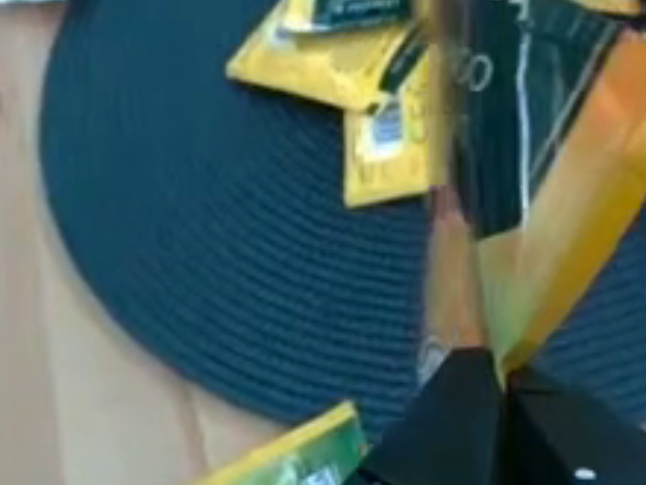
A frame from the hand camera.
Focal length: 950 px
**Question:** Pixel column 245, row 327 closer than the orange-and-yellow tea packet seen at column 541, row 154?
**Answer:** no

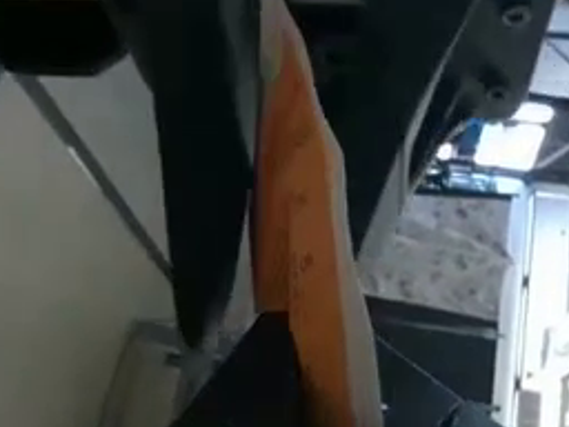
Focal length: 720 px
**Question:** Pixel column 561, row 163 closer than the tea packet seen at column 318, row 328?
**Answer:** no

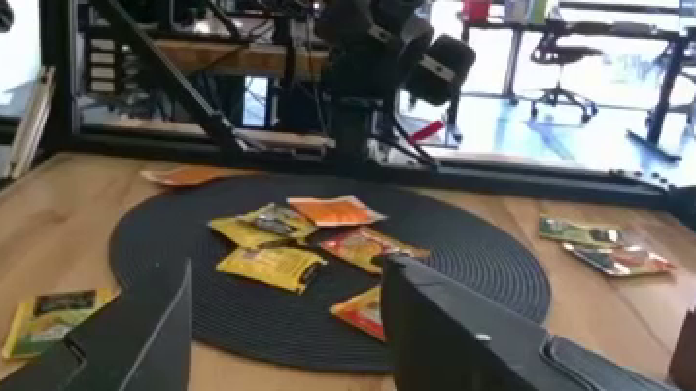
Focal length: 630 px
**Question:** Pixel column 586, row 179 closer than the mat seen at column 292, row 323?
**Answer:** no

